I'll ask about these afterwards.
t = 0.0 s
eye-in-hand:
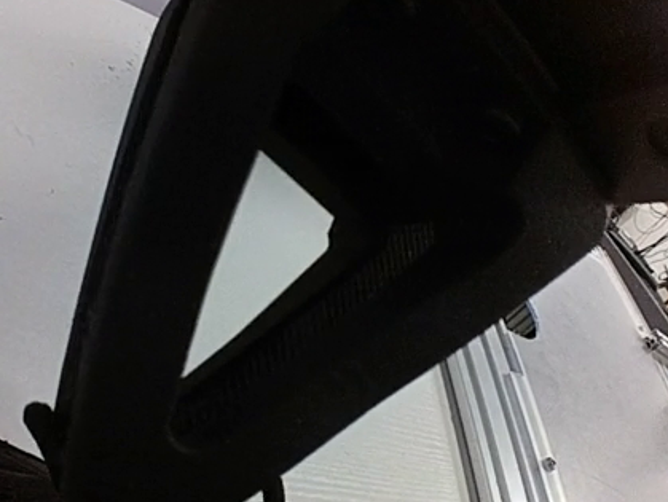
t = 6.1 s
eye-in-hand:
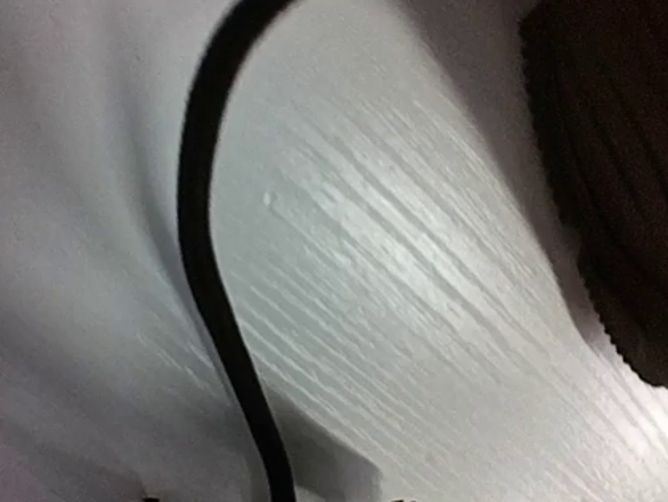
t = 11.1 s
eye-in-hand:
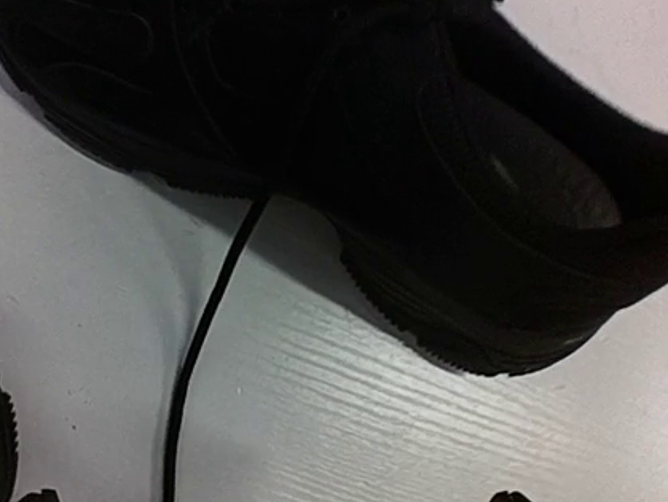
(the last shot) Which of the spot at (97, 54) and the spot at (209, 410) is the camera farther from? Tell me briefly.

The spot at (209, 410) is further away.

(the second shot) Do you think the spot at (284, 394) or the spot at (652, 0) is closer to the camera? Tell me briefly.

I'd say the spot at (652, 0).

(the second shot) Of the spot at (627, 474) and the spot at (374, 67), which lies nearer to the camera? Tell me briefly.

It's the spot at (374, 67).

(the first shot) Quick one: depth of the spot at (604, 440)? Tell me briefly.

I'd say 45.5 cm.

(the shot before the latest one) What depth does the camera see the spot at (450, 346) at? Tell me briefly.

9.8 cm from the camera.

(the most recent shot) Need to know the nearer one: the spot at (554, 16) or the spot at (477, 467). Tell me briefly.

Closer: the spot at (477, 467)

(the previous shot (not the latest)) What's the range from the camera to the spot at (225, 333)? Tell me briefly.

I'd estimate 8.7 cm.

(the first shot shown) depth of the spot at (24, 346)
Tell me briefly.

Looks like 21.1 cm.

